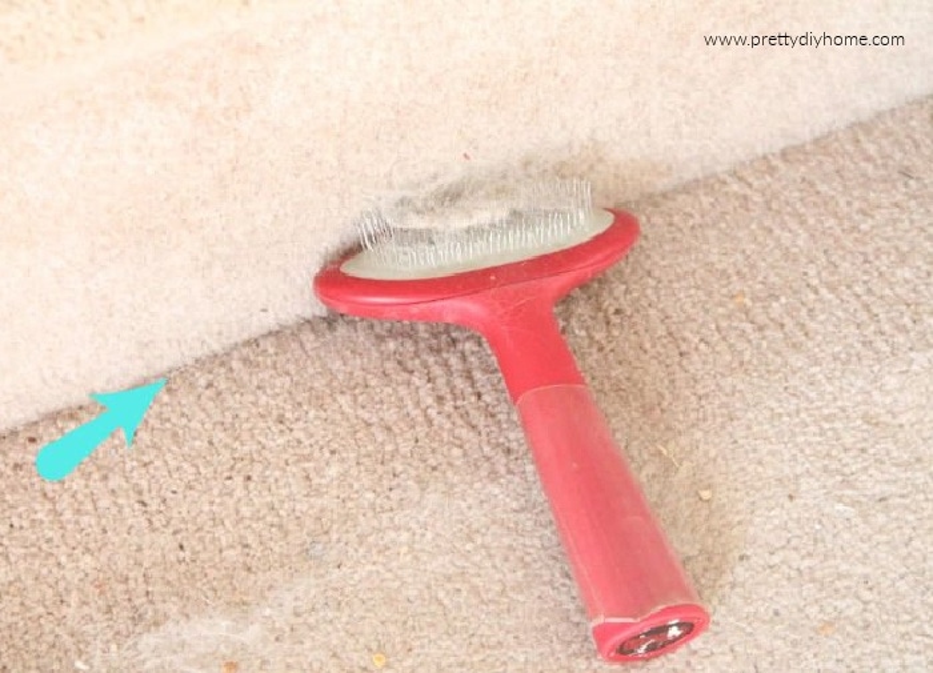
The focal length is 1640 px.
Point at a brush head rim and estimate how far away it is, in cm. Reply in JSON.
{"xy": [476, 280], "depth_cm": 51.0}
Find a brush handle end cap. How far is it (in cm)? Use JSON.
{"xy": [649, 633], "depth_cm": 46.3}
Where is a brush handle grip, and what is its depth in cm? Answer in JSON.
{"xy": [592, 491], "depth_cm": 47.3}
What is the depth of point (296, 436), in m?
0.523
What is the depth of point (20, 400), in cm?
52.7
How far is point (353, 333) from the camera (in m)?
0.543
